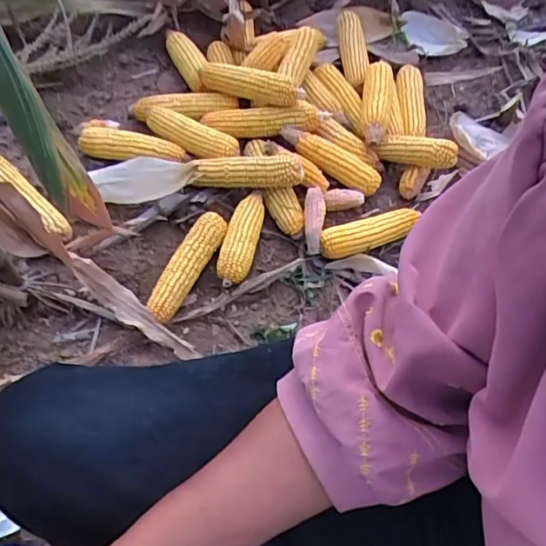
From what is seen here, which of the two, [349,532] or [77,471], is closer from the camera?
[77,471]

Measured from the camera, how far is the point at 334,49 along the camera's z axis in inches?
48.40

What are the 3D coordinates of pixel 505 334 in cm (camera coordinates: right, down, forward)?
(10.2, 2.7, 23.5)

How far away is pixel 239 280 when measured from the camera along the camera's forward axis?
88.0 centimetres

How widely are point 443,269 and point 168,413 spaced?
0.199m

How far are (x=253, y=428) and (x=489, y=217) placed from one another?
193mm

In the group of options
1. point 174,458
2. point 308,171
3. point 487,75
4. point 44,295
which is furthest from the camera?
point 487,75

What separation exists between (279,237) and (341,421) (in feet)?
2.107

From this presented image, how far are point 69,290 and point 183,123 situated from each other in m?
0.367

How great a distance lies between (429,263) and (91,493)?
252 millimetres

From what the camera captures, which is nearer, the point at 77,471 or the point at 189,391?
the point at 77,471

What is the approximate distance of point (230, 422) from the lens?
1.213 ft

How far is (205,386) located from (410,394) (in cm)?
14.8

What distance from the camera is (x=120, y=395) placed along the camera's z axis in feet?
1.175

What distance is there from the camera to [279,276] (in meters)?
0.891

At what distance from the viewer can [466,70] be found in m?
1.224

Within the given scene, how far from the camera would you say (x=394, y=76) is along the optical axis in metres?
1.096

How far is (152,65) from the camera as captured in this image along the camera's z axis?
1.116 m

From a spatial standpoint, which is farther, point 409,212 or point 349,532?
point 409,212

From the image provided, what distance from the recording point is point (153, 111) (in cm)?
102.5

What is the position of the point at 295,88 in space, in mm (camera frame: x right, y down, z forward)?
(41, -338, 979)

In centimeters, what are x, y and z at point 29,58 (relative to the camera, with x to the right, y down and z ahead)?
(-48.1, -42.3, 105.7)

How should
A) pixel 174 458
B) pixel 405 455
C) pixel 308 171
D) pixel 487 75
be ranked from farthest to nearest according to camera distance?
pixel 487 75 → pixel 308 171 → pixel 174 458 → pixel 405 455
